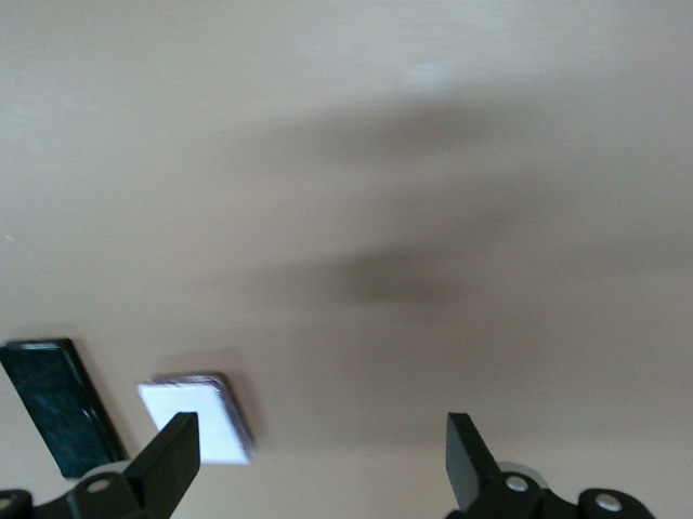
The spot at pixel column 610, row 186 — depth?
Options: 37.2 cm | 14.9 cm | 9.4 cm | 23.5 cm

23.5 cm

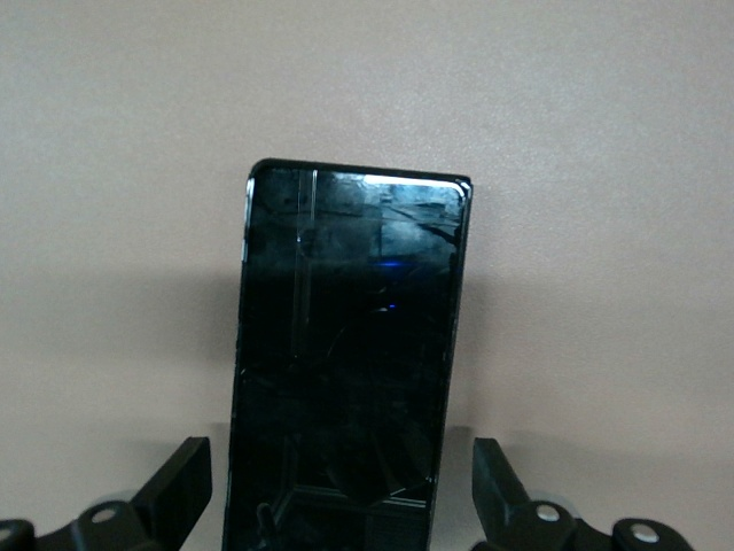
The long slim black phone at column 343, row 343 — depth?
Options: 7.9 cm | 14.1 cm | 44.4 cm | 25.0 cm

14.1 cm

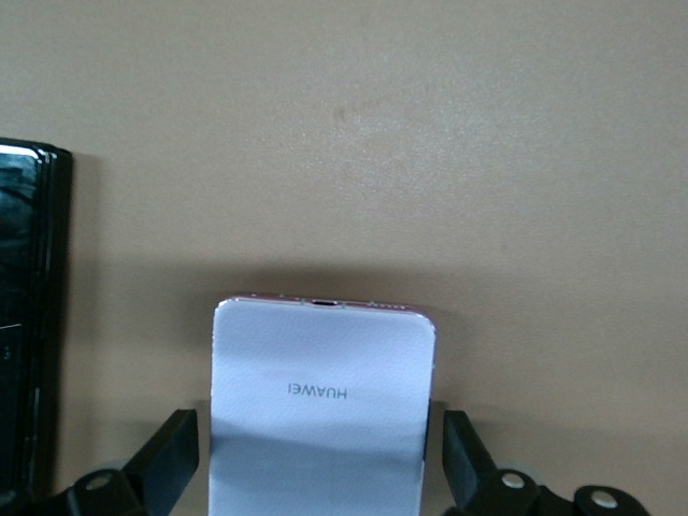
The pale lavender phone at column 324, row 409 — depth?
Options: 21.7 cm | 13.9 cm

13.9 cm

